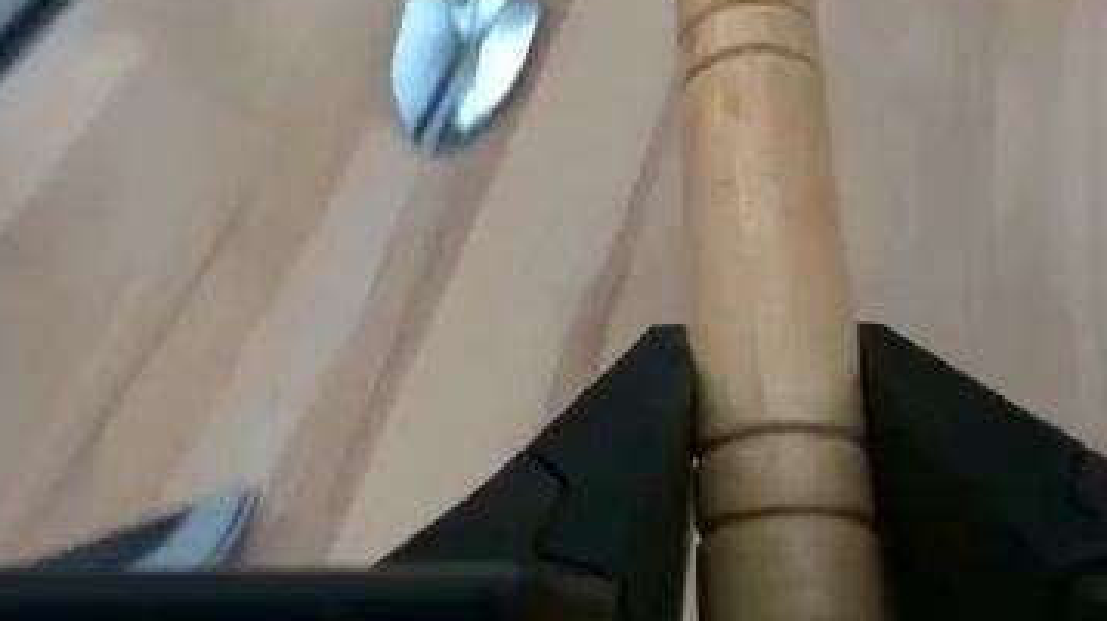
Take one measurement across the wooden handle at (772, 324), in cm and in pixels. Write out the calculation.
Physical size ≈ 1.5 cm
Edges: (691, 333), (851, 317)
Size in pixels = √((851 - 691)² + (333 - 317)²) = 161 px
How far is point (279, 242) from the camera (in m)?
0.28
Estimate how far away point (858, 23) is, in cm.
32.5
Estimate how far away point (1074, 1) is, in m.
0.32
